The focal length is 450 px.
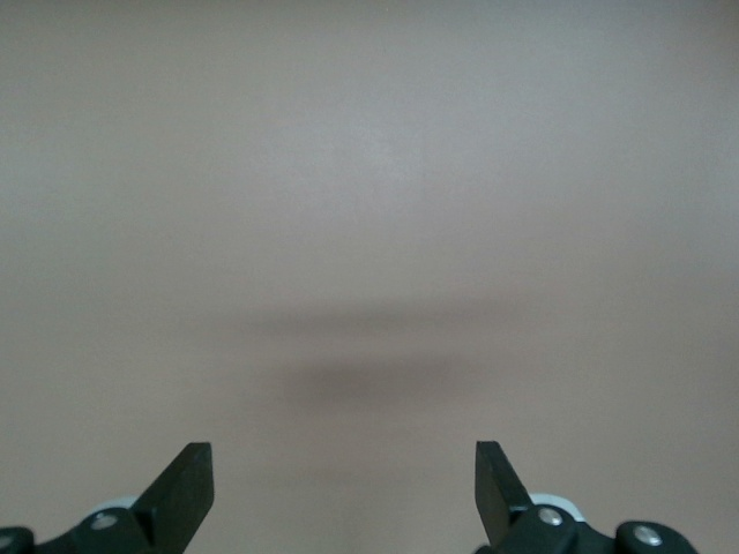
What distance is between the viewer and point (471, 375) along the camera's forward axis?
577 mm

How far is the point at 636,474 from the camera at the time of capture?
59.5 centimetres

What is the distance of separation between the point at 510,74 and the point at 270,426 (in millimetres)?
531

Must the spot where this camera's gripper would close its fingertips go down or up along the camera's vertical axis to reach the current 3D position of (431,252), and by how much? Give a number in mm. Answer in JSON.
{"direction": "up", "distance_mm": 99}

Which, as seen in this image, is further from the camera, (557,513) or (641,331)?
(641,331)

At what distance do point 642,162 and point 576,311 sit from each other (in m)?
0.196

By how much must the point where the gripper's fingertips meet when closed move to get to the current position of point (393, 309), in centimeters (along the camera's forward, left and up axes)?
(40.2, -3.6, 2.7)

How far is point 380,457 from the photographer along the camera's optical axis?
0.594 metres

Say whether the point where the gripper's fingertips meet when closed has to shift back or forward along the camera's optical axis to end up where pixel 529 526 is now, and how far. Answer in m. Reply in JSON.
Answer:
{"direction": "back", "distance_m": 0.063}

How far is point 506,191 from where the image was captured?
544 mm

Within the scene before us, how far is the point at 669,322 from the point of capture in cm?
56.6

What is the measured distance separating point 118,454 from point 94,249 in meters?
0.275

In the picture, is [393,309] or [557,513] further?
[393,309]

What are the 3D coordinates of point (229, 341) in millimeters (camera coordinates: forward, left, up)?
(574, 185, -76)

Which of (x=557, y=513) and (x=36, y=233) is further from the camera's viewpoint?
(x=36, y=233)

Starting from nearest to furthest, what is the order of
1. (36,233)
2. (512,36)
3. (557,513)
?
(557,513), (512,36), (36,233)

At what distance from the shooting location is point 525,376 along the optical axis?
1.891ft

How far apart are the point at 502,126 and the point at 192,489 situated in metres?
0.514

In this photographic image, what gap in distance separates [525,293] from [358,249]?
0.217 meters

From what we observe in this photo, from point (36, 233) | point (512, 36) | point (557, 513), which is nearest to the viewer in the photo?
point (557, 513)

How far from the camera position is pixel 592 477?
23.43 inches

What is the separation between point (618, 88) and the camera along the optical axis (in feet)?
1.724

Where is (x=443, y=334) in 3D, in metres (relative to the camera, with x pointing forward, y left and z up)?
(0.570, -0.090, -0.066)

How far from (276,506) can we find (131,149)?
1.632 ft

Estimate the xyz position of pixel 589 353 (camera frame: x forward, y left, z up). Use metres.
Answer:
(0.572, -0.278, -0.092)

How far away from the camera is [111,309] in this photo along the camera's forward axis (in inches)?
22.38

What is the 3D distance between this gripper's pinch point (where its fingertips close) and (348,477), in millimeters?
478
